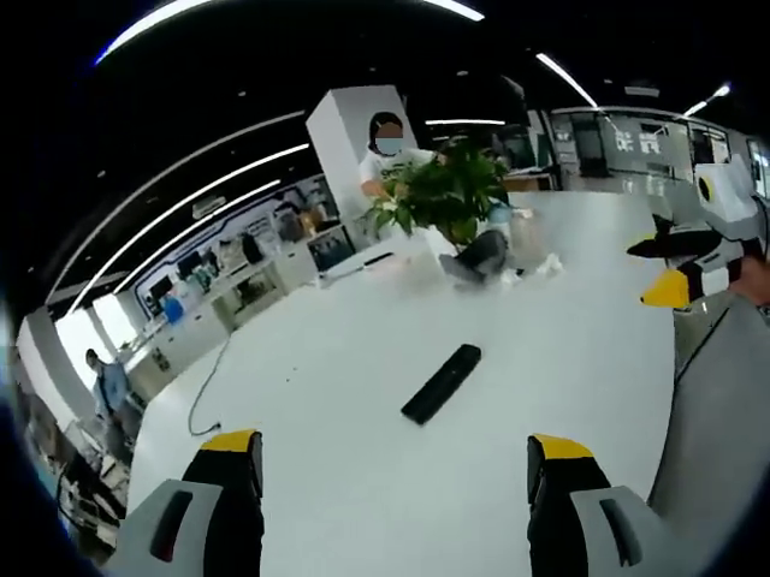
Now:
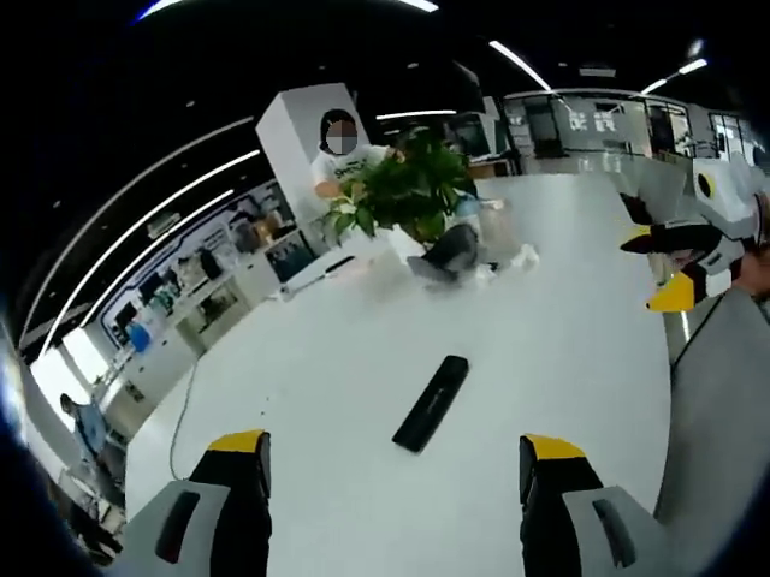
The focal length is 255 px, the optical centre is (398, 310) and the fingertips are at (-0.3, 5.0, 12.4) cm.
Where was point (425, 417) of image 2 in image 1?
[434, 395]
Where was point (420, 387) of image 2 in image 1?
[435, 370]
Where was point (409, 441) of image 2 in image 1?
[417, 414]
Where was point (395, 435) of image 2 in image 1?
[403, 407]
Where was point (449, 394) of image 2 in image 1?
[459, 377]
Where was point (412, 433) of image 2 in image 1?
[420, 407]
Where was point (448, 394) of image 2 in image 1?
[458, 376]
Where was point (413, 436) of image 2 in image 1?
[421, 410]
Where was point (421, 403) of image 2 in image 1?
[432, 382]
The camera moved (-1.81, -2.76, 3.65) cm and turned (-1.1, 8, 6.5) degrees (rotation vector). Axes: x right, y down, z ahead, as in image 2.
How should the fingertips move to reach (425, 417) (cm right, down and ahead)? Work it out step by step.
In image 1: (434, 395)
Lens distortion: too large to triangulate
Estimated depth ≈ 29.2 cm
Right of the camera ≈ 3.2 cm
Down from the camera ≈ 13.2 cm
From the fingertips = (right, down, depth) − fingertips = (3.2, 13.2, 29.2) − (-0.3, 5.0, 12.4) = (3.5, 8.2, 16.8) cm
Between the fingers? no
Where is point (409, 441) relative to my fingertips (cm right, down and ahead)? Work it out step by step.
In image 1: (417, 414)
Lens distortion: too large to triangulate
Estimated depth ≈ 27.3 cm
Right of the camera ≈ 1.3 cm
Down from the camera ≈ 15.5 cm
From the fingertips = (right, down, depth) − fingertips = (1.3, 15.5, 27.3) − (-0.3, 5.0, 12.4) = (1.6, 10.5, 14.9) cm
Between the fingers? no
